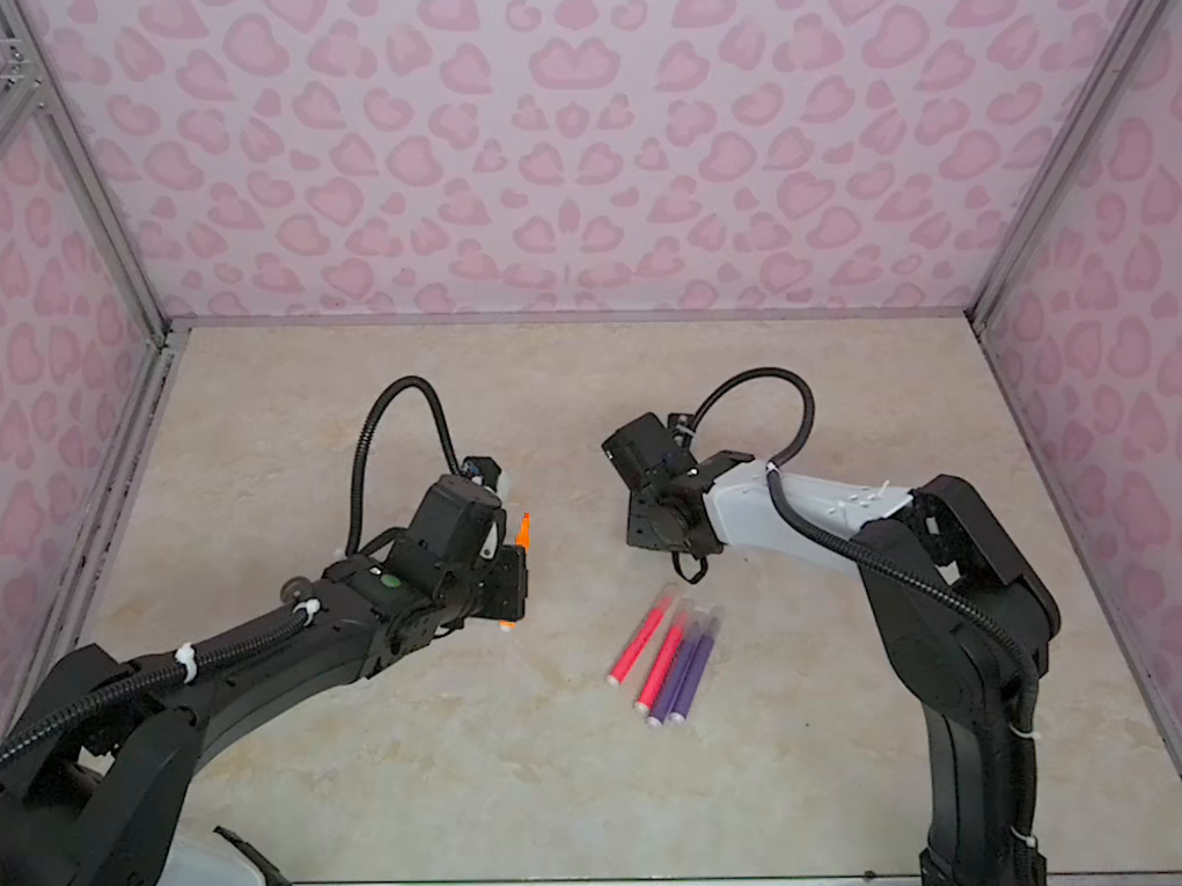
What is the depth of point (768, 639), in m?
0.935
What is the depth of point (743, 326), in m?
1.228
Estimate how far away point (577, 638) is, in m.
0.926
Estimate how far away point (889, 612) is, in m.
0.555
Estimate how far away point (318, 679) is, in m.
0.575
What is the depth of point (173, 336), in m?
1.250
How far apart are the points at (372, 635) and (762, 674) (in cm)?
48.6
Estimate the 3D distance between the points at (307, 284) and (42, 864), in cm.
88.5
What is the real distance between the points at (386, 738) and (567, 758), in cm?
18.2
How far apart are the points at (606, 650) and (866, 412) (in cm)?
48.1
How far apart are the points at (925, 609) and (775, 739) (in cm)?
39.5
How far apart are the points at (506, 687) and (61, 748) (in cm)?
49.3
